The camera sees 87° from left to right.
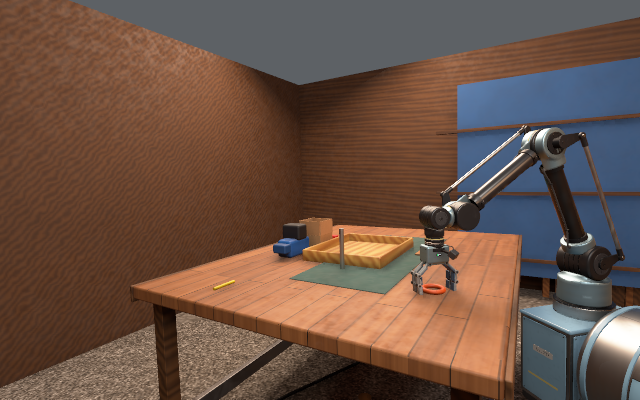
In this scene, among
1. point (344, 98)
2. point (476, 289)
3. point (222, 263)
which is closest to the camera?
point (476, 289)

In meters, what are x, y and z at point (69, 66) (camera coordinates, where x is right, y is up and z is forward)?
(-1.676, 0.893, 2.275)

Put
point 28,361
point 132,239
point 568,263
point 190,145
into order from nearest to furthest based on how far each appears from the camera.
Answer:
point 568,263, point 28,361, point 132,239, point 190,145

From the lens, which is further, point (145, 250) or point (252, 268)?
point (145, 250)

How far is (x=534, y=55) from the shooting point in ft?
10.462

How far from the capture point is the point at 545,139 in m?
1.203

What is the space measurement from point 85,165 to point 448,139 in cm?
329.1

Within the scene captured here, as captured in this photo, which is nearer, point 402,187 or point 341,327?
point 341,327

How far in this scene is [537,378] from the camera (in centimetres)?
134.2

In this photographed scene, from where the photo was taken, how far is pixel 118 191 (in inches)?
100.70

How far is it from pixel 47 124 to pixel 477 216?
2.553 m

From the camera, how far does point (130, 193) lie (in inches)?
103.76

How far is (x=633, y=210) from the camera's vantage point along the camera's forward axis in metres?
2.663

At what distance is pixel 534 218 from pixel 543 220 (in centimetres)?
6.8

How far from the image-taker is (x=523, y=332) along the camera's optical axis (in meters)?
1.399

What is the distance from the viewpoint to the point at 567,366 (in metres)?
1.218

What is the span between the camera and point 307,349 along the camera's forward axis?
2.324 metres

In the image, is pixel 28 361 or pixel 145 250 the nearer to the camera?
pixel 28 361

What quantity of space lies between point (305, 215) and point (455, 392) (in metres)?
3.949

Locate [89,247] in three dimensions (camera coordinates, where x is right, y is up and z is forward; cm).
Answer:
(-162.1, -33.4, 239.2)

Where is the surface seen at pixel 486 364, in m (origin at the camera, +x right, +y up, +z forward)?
(0.351, -0.347, 0.717)

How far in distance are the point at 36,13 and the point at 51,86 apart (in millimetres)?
439

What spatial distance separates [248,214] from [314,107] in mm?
1705
